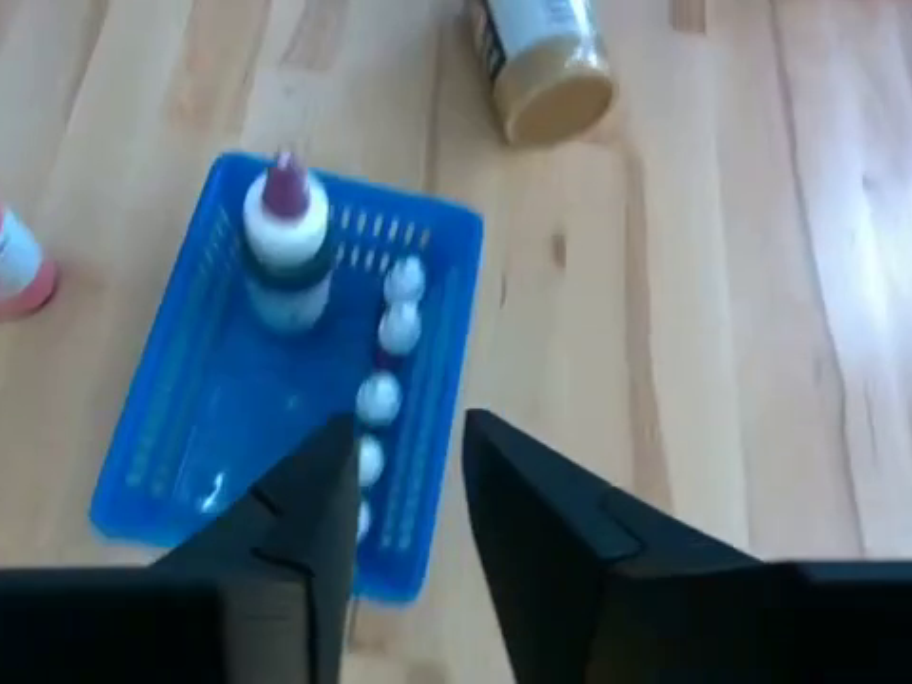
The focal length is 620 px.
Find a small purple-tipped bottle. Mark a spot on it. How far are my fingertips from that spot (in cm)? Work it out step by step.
Where the fingertips would meet: pixel (425, 447), depth ~ 10.9 cm
Small purple-tipped bottle: pixel (285, 208), depth ~ 19.4 cm
Forward = object depth - fingertip depth = 19.4 - 10.9 = 8.5 cm
Right of the fingertips ~ -3.5 cm
Down from the fingertips ~ -6.0 cm
Straight-line distance = sqrt(forward**2 + right**2 + down**2) = sqrt(8.5**2 + (-3.5)**2 + (-6.0)**2) = 11.0 cm
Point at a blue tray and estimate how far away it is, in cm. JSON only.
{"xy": [240, 388], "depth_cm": 27.7}
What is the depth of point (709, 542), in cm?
6.3
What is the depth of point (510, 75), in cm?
30.3
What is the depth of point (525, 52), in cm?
29.6
